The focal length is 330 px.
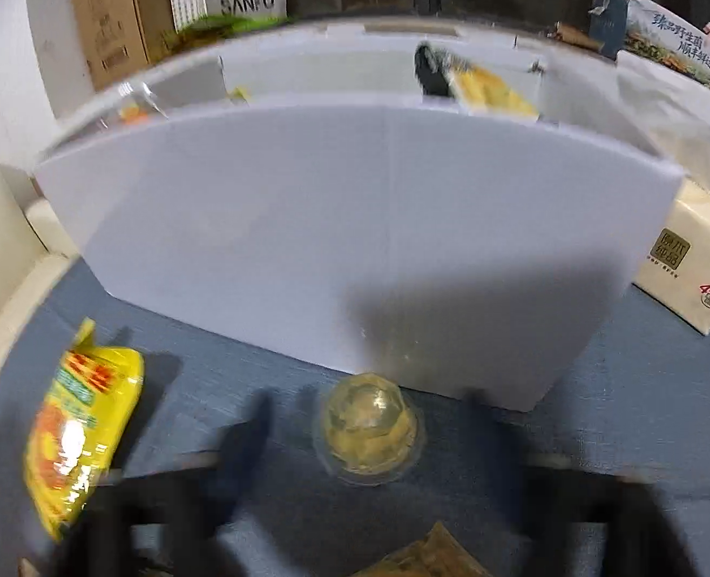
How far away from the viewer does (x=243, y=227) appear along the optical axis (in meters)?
0.090

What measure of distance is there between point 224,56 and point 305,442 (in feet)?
1.043

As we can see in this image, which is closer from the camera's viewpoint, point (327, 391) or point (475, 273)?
point (475, 273)

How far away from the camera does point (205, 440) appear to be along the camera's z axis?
0.129 m

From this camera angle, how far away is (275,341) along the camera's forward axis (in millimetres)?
144

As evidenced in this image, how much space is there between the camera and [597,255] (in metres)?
0.060

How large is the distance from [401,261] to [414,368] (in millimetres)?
55

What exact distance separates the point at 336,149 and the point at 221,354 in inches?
5.18

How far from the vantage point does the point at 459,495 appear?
106mm

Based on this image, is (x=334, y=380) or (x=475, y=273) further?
(x=334, y=380)

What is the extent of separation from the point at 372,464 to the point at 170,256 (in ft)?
0.368

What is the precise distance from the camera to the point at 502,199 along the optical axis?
6.0 centimetres

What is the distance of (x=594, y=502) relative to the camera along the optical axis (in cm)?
5.2

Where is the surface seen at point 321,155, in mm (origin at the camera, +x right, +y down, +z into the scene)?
(-7, -28, 66)

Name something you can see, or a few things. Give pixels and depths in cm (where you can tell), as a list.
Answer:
- blue table [631,421]: 11.1 cm
- yellow packet [81,432]
- white box [351,237]: 8.1 cm
- clear cup [370,432]

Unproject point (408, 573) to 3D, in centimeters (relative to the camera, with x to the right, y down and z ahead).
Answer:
(1.7, 9.4, 7.9)

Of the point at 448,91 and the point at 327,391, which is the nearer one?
the point at 448,91

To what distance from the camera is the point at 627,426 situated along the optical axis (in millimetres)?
110
